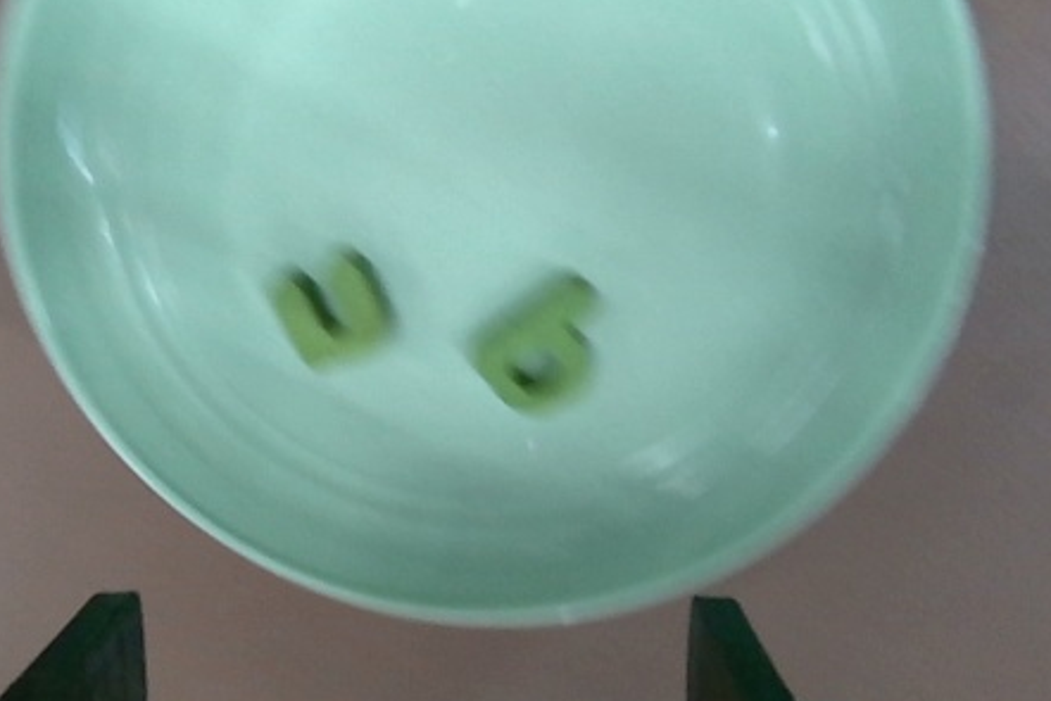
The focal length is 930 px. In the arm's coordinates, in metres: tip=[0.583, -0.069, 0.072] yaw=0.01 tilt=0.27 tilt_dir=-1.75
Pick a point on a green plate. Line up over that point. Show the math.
Green plate: pixel (500, 10)
Spot straight below the gripper: (446, 447)
Offset right in the image ≈ 0.015 m
Offset up in the image ≈ 0.105 m
Image right, in the arm's axes = (cos(yaw), sin(yaw)) = (cos(0.01), sin(0.01)) = (1.000, 0.010)
Image up, in the arm's axes = (-sin(yaw), cos(yaw)) = (-0.010, 1.000)
Move = offset right * image right + offset up * image up = 0.015 * (1.000, 0.010) + 0.105 * (-0.010, 1.000) = (0.014, 0.105) m
Goal = tip + move = (0.583, -0.069) + (0.014, 0.105) = (0.597, 0.036) m
Distance to move = sqrt(0.014^2 + 0.105^2) = 0.106 m
Lined up before moving (within 0.02 m)? 0.106 >= 0.02, so no
